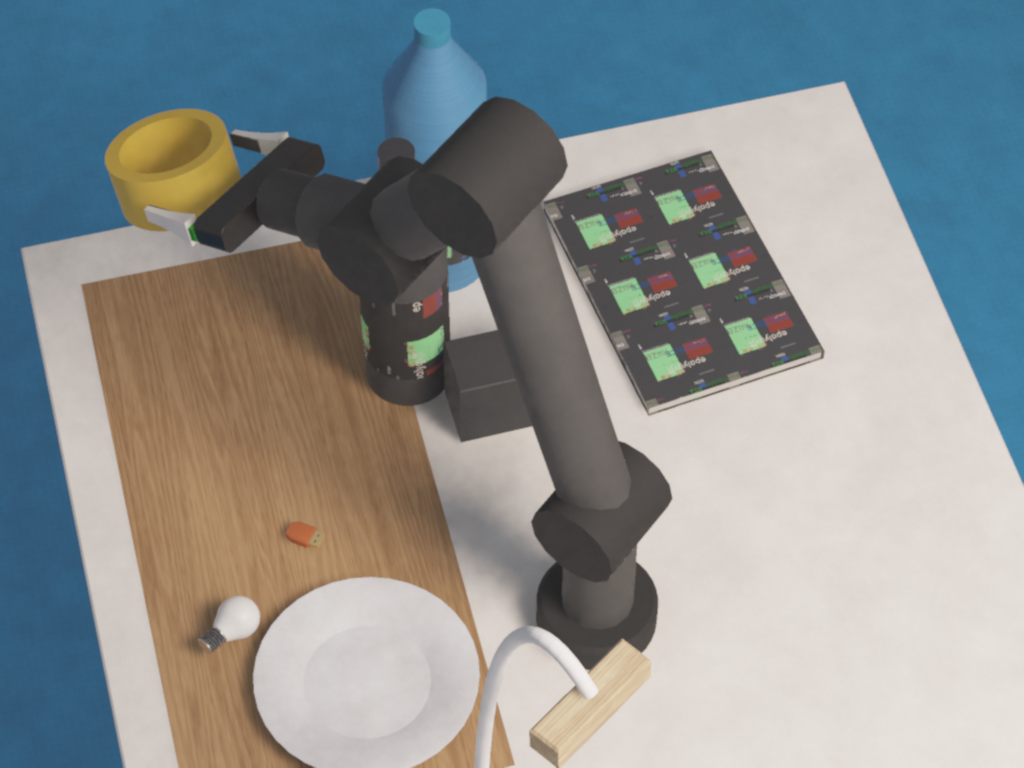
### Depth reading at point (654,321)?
236 centimeters

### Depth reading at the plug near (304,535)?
224 centimeters

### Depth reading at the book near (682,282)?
239 centimeters

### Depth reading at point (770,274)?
239 centimeters

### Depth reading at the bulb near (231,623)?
217 centimeters

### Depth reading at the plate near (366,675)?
217 centimeters

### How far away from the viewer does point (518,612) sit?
221 centimeters

